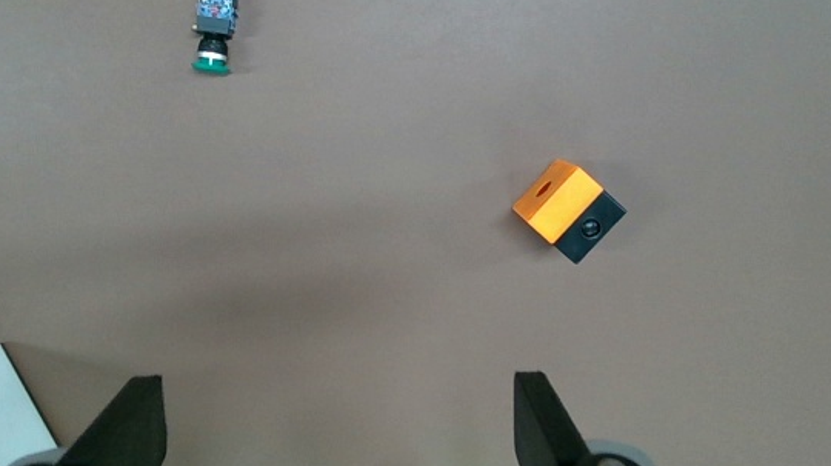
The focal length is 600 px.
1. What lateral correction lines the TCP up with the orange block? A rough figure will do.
19 centimeters right
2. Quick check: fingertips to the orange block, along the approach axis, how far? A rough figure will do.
40 centimeters
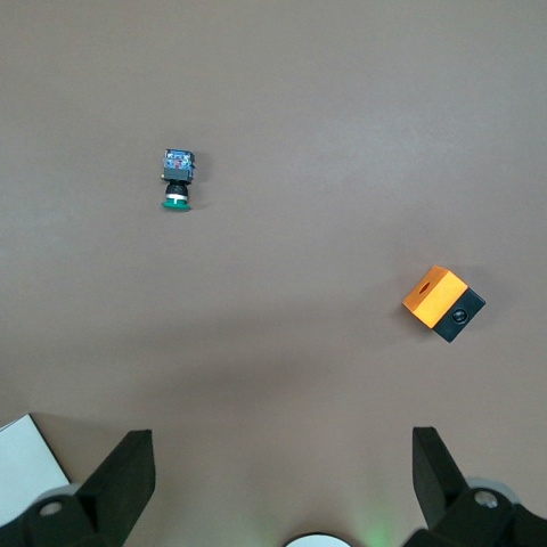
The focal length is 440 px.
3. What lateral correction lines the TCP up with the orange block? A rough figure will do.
18 centimeters right
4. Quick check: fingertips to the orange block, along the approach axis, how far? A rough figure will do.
40 centimeters
